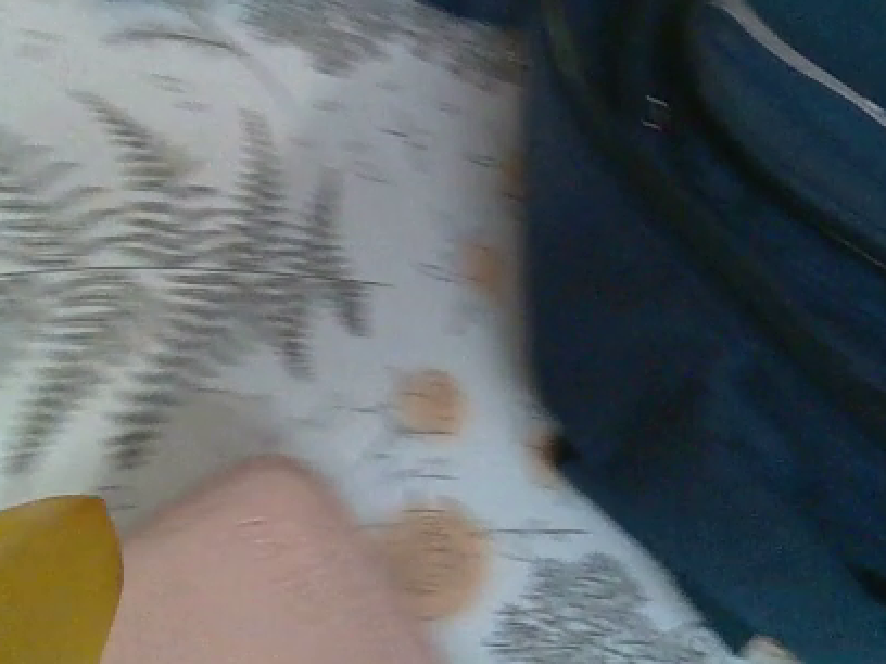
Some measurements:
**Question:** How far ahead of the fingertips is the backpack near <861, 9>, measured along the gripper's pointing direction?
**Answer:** About 21.0 cm along the axis.

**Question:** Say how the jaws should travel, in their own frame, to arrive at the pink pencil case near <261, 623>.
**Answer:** Move the gripper 5.2 cm left, 7.2 cm down and 4.5 cm forward.

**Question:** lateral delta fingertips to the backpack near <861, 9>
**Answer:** Just about 11.1 cm right.

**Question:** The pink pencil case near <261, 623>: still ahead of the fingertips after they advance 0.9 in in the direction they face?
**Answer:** Yes

